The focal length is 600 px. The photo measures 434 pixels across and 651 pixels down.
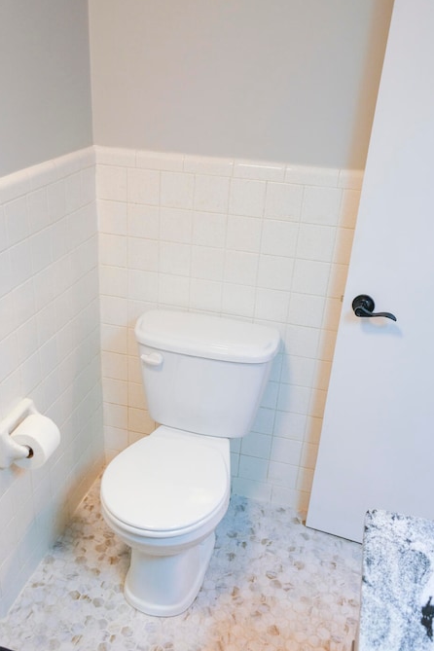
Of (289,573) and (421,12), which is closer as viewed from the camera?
(421,12)

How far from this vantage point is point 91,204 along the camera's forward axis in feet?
6.60

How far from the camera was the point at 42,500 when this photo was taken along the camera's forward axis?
6.23 ft

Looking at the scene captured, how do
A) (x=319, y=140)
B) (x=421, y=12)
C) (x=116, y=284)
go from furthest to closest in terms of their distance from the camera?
(x=116, y=284)
(x=319, y=140)
(x=421, y=12)

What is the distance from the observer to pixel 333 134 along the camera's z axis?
1.80 m

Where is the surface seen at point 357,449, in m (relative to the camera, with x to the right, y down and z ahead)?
(0.47, 0.41, 2.01)

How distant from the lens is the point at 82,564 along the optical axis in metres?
1.95

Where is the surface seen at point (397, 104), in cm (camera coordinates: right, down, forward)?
(46, -56, 162)

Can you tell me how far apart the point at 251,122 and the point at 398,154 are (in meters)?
0.45

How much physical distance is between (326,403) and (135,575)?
32.0 inches

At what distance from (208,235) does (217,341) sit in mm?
362

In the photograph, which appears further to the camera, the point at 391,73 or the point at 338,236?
the point at 338,236

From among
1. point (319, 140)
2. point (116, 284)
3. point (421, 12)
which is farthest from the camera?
point (116, 284)

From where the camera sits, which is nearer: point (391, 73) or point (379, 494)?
point (391, 73)

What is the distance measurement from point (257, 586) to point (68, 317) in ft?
3.53

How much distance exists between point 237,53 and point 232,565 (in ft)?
5.28

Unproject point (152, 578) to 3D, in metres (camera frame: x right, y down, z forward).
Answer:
(-0.19, 0.76, 1.75)

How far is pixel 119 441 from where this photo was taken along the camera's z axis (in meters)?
2.40

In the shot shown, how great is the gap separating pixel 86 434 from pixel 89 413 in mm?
81

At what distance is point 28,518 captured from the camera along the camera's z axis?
1.82 meters

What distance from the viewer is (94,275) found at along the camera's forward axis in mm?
2110

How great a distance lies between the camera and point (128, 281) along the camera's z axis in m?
2.13

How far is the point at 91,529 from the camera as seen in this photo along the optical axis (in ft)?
6.92
